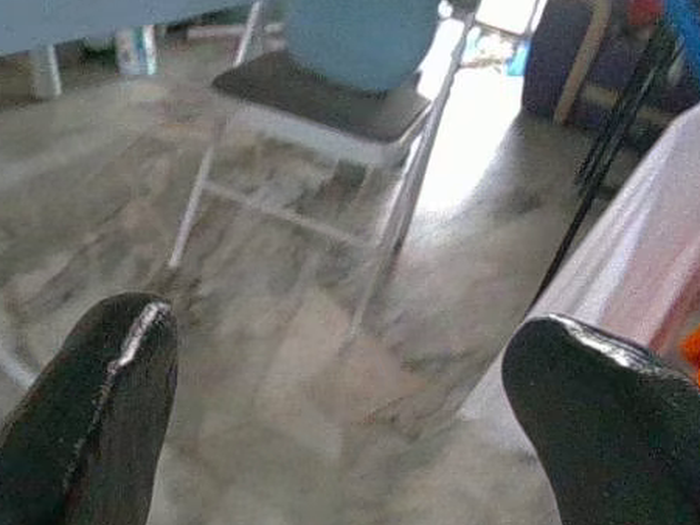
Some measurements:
Q1. What's the camera's distance to the spot at (98, 432)? Give it in centimeters. Roughly is fine. Just the number.
A1. 6

Q2. At what distance from the camera does the spot at (562, 325) appear? Give it in centimeters. Roughly is fine. Just the number.
A2. 10

Q3. Q: distance between the spot at (405, 125) and the spot at (699, 247)? Give it in centimeters. Roughly is fine. Just the number.
A3. 53

Q4. Depth of the spot at (699, 247) from the viewer? Give it in centimeters. Roughly is fine. Just the number.
A4. 74

Q5. From the camera's viewpoint, is the spot at (292, 354) closer in than the spot at (318, 472)?
A5. nope

Q6. Can you tell how far the spot at (230, 118) is from the camera? Give it in centimeters. Roughly is fine. Just the number.
A6. 111

Q7. How far away does the spot at (405, 125) sit from the point where this was shot? Give it in centimeters. Roughly is fine. Just the number.
A7. 112

